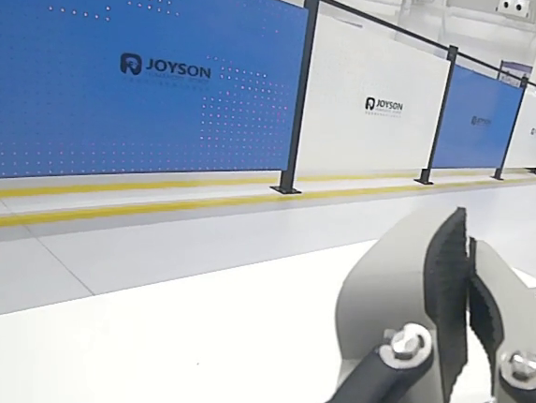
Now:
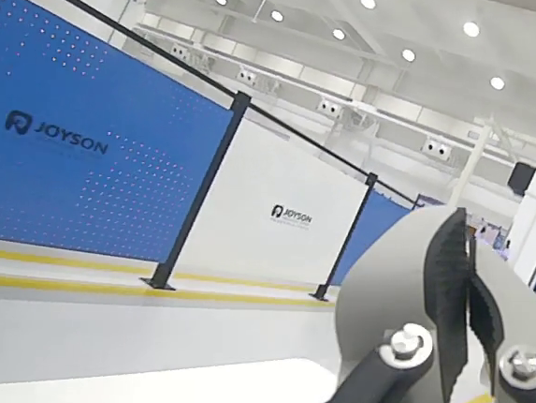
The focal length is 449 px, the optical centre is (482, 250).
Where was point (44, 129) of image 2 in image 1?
[154, 65]
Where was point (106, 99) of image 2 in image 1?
[194, 24]
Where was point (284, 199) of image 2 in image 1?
[373, 90]
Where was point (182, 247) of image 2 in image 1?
[297, 153]
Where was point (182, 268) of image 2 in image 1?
[301, 172]
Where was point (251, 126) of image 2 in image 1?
[326, 21]
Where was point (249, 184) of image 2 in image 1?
[338, 81]
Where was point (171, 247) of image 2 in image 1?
[288, 155]
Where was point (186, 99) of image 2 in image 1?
[262, 6]
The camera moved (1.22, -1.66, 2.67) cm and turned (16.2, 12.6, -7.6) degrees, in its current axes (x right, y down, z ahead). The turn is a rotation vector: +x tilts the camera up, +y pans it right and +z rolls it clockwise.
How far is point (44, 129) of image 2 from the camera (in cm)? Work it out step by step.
In image 1: (154, 65)
Lens distortion: too large to triangulate
Depth by eye ≈ 169.3 cm
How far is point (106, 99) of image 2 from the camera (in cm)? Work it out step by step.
In image 1: (194, 24)
Lens distortion: too large to triangulate
Depth by eye ≈ 185.8 cm
